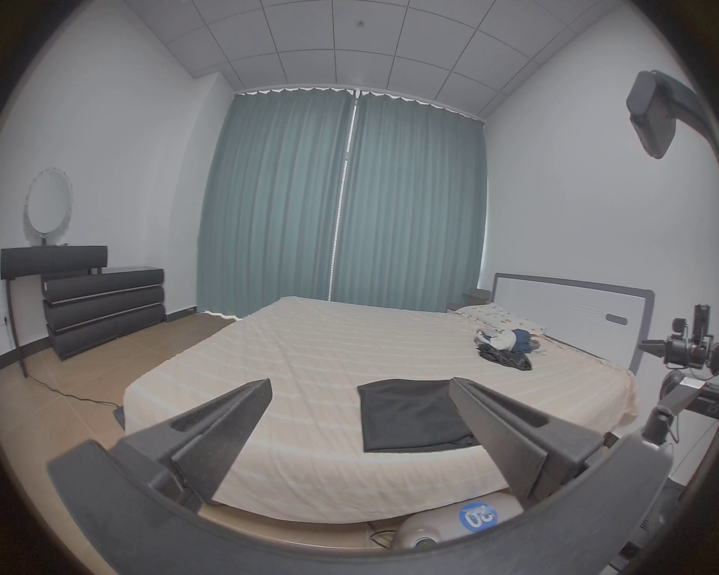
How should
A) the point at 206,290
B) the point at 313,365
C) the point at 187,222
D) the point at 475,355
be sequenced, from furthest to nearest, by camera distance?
the point at 206,290, the point at 187,222, the point at 475,355, the point at 313,365

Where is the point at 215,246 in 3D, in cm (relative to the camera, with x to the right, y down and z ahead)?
(-163.7, -46.9, 187.6)

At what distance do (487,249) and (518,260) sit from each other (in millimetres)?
521

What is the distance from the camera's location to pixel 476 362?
72.7 centimetres

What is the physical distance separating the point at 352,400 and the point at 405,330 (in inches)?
28.35

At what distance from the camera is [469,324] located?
4.386 feet

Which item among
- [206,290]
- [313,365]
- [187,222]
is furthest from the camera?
[206,290]

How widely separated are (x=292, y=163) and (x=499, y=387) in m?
2.435

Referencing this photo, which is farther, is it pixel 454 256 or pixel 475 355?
pixel 454 256

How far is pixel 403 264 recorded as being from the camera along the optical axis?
2.017 m

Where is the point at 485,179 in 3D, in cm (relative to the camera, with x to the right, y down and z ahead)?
(153.1, -131.0, 190.9)

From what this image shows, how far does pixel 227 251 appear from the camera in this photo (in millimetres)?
1896

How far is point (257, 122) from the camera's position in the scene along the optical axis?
1.711 m

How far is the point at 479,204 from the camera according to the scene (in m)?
1.956

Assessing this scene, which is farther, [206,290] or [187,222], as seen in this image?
[206,290]

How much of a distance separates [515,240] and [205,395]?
229.6 cm

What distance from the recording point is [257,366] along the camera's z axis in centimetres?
52.1

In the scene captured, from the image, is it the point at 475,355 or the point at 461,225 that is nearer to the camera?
the point at 475,355

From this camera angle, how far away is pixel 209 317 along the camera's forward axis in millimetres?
1867

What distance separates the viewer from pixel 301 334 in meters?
0.843

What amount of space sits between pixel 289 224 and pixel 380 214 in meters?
0.949

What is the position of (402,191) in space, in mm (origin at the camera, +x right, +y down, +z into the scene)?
(457, -1021, 1914)

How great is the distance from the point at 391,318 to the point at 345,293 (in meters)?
0.769
